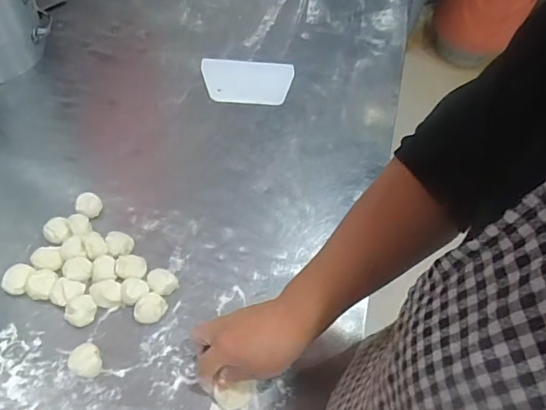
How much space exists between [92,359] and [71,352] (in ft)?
0.091

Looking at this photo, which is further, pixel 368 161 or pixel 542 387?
pixel 368 161

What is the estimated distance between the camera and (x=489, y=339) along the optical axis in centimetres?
22.4

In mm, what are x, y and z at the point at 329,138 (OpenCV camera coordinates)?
(83, -99, 756)

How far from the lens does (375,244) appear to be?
439mm

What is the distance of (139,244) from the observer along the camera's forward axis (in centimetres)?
62.2

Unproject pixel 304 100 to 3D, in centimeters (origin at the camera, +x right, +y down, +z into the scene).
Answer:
(4.8, -16.6, 80.5)

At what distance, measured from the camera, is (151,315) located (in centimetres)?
55.3

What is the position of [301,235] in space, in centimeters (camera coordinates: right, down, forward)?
(3.6, 3.9, 64.7)

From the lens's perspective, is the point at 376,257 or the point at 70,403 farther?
the point at 70,403

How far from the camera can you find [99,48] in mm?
823

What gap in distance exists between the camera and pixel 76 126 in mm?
712

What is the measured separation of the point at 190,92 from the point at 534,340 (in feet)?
2.134

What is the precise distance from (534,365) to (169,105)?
0.643 m

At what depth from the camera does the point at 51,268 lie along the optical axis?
57.6cm

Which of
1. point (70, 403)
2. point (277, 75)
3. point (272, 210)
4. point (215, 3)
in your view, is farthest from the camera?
point (215, 3)

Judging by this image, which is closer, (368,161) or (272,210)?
(272,210)

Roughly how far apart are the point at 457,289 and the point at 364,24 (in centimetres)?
78.5

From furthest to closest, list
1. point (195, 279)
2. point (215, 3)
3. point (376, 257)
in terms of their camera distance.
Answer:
point (215, 3)
point (195, 279)
point (376, 257)

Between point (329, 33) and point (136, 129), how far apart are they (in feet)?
1.340

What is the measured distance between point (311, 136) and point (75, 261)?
378mm

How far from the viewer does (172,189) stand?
0.661 meters

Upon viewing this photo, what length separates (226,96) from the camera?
78.1 centimetres
